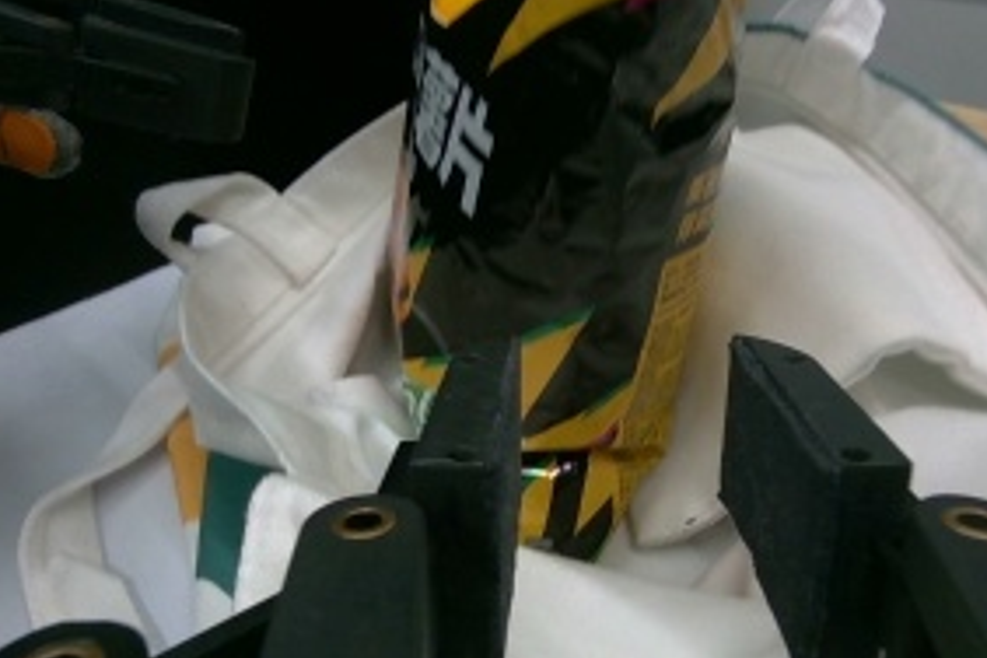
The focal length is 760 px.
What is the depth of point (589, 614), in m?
0.186
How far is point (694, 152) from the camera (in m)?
0.165
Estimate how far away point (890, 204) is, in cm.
25.0
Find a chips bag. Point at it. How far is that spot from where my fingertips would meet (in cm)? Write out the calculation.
Where the fingertips would meet: at (622, 394), depth ≈ 11.2 cm
Chips bag: at (572, 106), depth ≈ 15.3 cm
Ahead = object depth - fingertip depth = 15.3 - 11.2 = 4.1 cm
Right of the fingertips ≈ -0.7 cm
Down from the fingertips ≈ -5.5 cm
Straight-line distance = √(ahead² + right² + down²) = √(4.1² + (-0.7)² + (-5.5)²) = 6.9 cm
